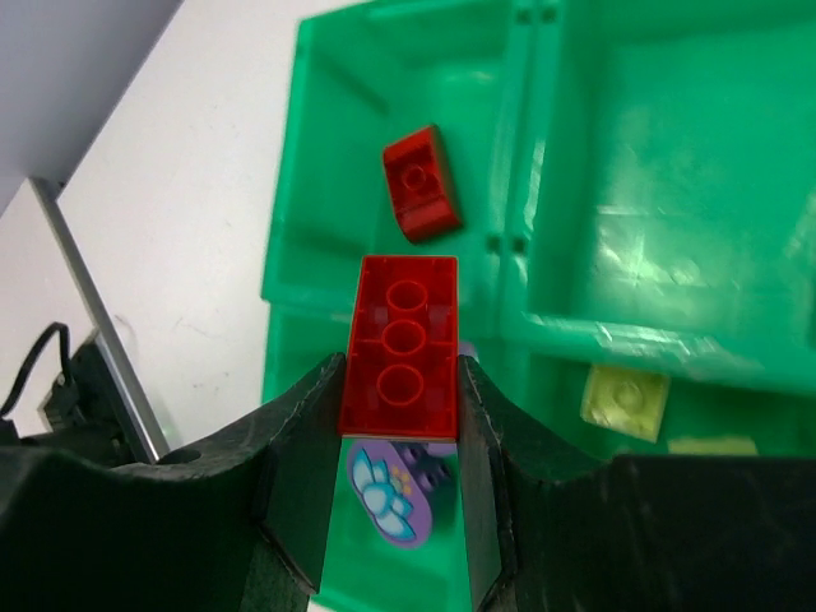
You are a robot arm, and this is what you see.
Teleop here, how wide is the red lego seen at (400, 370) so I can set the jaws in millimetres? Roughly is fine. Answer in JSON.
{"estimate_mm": 31}
